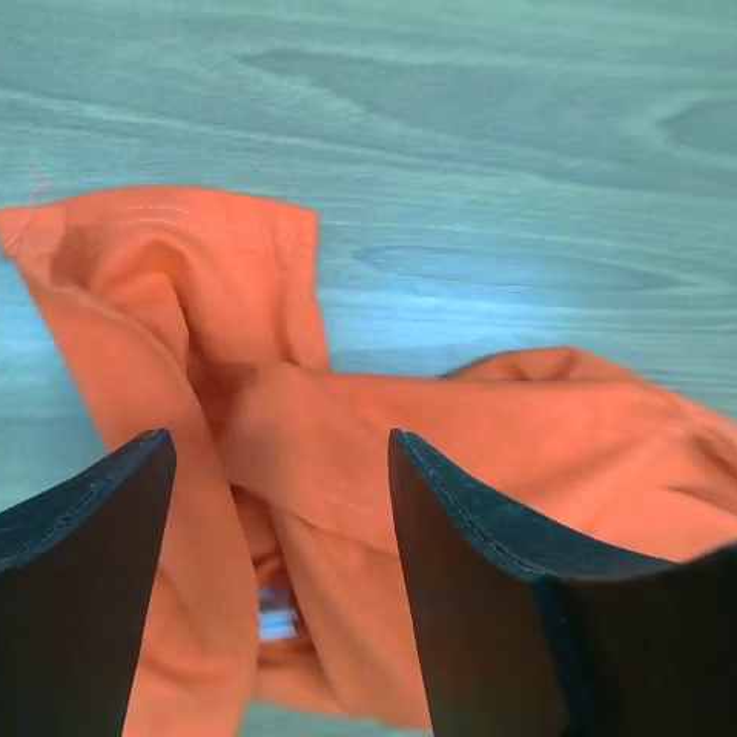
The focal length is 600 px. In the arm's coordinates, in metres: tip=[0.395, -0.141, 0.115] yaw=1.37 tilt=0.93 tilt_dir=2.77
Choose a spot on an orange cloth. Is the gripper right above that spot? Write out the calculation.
Orange cloth: pixel (174, 298)
Going straight down, the gripper lands at: (251, 428)
Error right in the image ~ -0.025 m
Error up in the image ~ 0.047 m
Image right, in the arm's axes = (cos(yaw), sin(yaw)) = (cos(1.37), sin(1.37)) = (0.199, 0.980)
Image up, in the arm's axes = (-sin(yaw), cos(yaw)) = (-0.980, 0.199)
Move = error right * image right + error up * image up = -0.025 * (0.199, 0.980) + 0.047 * (-0.980, 0.199) = (-0.051, -0.015) m
Target = tip + move = (0.395, -0.141) + (-0.051, -0.015) = (0.344, -0.156) m
Length of the move = sqrt((-0.051)**2 + (-0.015)**2) = 0.053 m
Lined up (within 0.02 m)? 0.053 >= 0.02, so no
